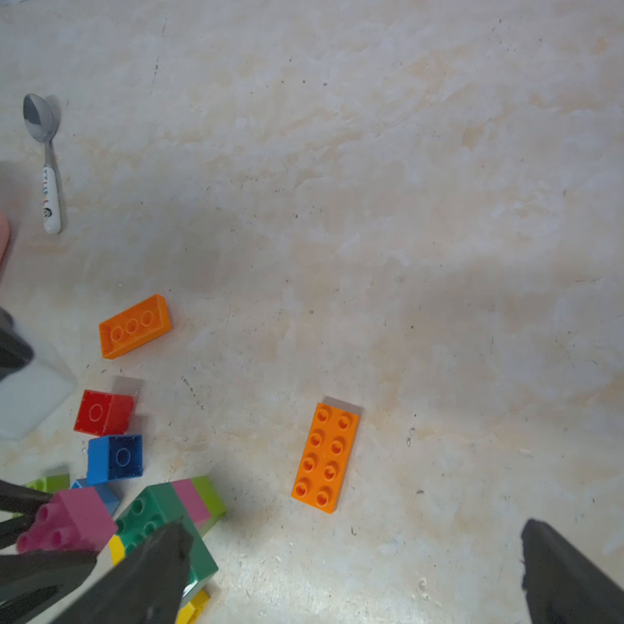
Fingertips to the studs-up orange long brick seen at (336, 423): how far? A rough figure will do. -> Roughly 15 cm.
How far off is the blue square brick seen at (114, 451) from the hand's fingertips? A rough figure will do. -> Roughly 25 cm.
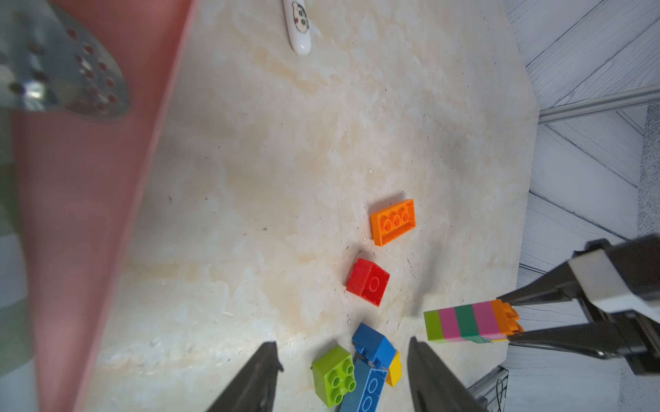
Fingertips to the lime square plastic brick seen at (333, 368): how far? A rough figure will do. -> Roughly 12 cm.
How far off is the orange top brick seen at (393, 220) from the hand's fingertips? A rough figure will do. -> Roughly 17 cm.
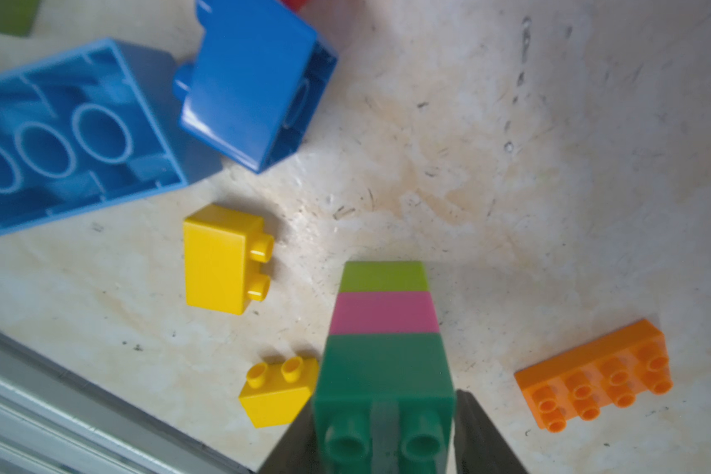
Fingertips to the green long brick seen at (367, 277): how far? A rough figure will do. -> Roughly 4 cm.
How far off is the yellow square brick seen at (228, 243) from the hand's fingertips? A rough figure will do. -> Roughly 7 cm.
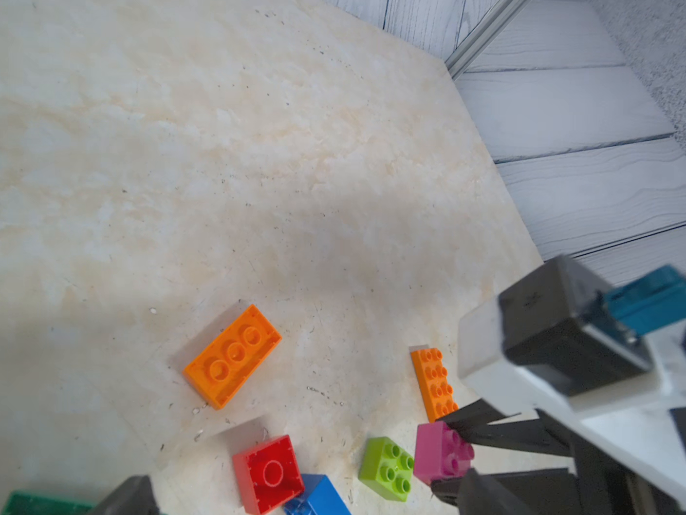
Fingertips to the green brick seen at (387, 468): how far? A rough figure will do. -> Roughly 16 cm.
How far off is the blue brick seen at (319, 510) from the hand's fingertips? A rough figure will do. -> Roughly 11 cm.
